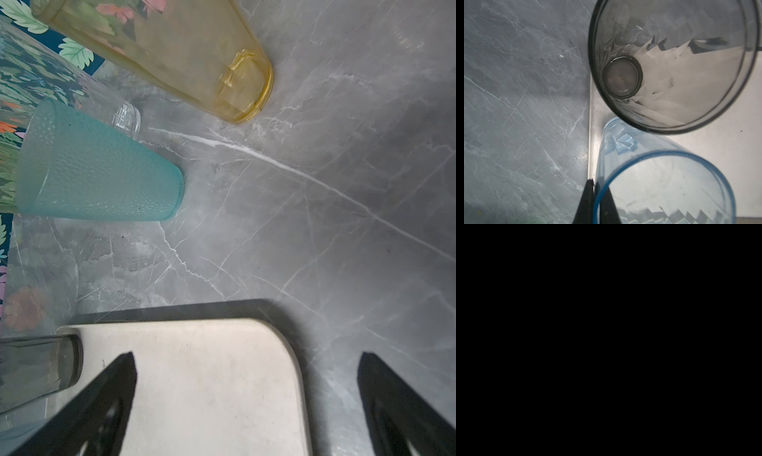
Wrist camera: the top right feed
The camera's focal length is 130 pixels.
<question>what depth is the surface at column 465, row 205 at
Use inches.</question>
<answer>~8.0in</answer>
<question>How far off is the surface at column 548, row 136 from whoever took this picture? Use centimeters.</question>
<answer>~20.6cm</answer>
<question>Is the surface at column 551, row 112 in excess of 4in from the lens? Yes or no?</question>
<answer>Yes</answer>
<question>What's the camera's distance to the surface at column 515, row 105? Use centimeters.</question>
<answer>~19.3cm</answer>
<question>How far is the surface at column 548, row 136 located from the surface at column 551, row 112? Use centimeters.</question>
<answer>~3.8cm</answer>
